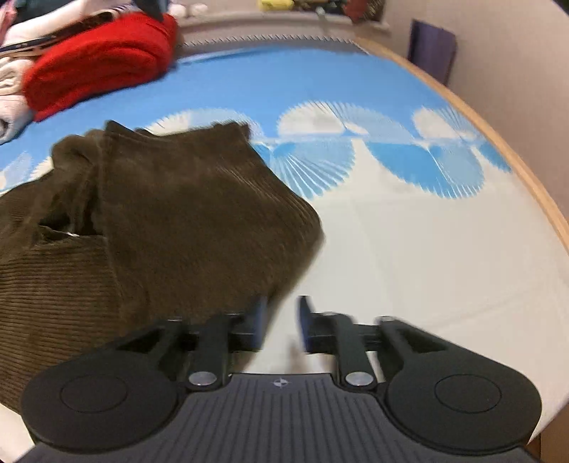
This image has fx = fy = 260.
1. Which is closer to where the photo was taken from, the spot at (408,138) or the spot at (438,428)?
The spot at (438,428).
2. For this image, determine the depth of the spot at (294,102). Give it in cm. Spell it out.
Fifty-four centimetres.
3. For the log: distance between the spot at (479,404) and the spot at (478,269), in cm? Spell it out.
Thirty-two centimetres.
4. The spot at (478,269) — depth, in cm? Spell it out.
Twenty-eight centimetres.
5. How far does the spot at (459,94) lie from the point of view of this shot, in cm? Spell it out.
Eighty-eight centimetres.
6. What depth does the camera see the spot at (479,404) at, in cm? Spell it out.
Four centimetres.
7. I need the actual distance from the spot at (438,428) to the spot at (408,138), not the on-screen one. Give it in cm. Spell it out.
Fifty-three centimetres.
